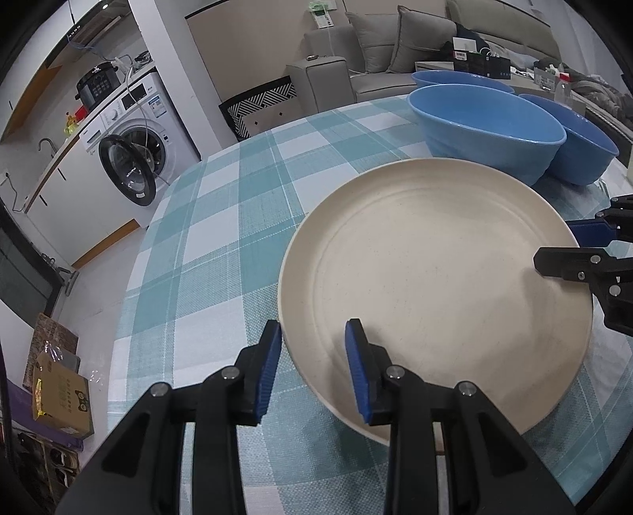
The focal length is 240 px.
Of point (288, 163) and point (329, 216), the one nearer the lens is point (329, 216).
Along the camera's viewing axis, point (204, 85) is 1053 mm out.
Point (306, 179) has a depth from the camera of 288 mm.
The camera depth at point (221, 321) is 187 mm.
